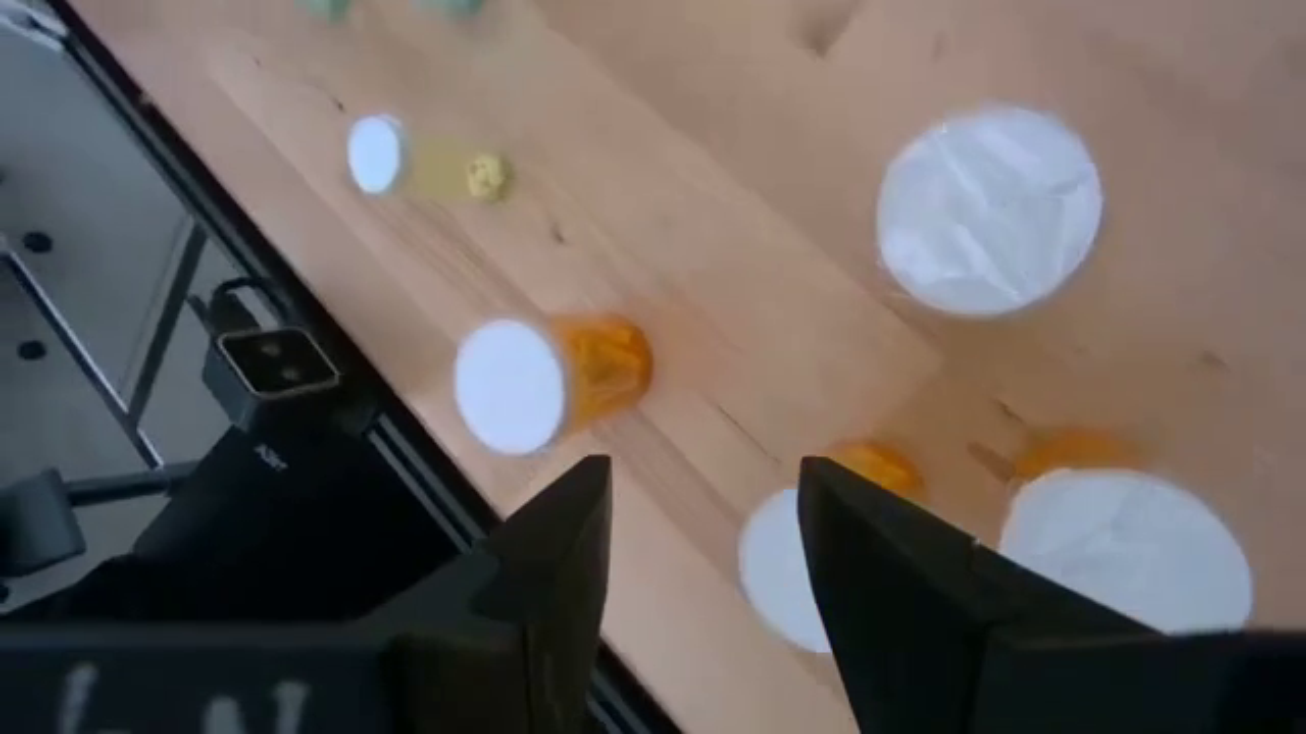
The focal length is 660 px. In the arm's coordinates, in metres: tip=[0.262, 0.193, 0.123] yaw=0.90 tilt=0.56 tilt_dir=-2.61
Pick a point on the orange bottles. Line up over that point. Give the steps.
Orange bottles: at (554, 378)
Going straight down, the gripper lands at: (882, 366)
Error right in the picture ≈ -0.083 m
Error up in the picture ≈ 0.000 m
Picture right, in the arm's axes = (cos(yaw), sin(yaw)) = (cos(0.90), sin(0.90)) = (0.622, 0.783)
Picture up, in the arm's axes = (-sin(yaw), cos(yaw)) = (-0.783, 0.622)
Move = error right * picture right + error up * picture up = -0.083 * (0.622, 0.783) + 0.000 * (-0.783, 0.622) = (-0.052, -0.065) m
New position = tip + move = (0.262, 0.193) + (-0.052, -0.065) = (0.210, 0.128) m
Length of the move = sqrt((-0.052)^2 + (-0.065)^2) = 0.083 m
Lined up to begin with (within 0.02 m)? 0.083 >= 0.02, so no
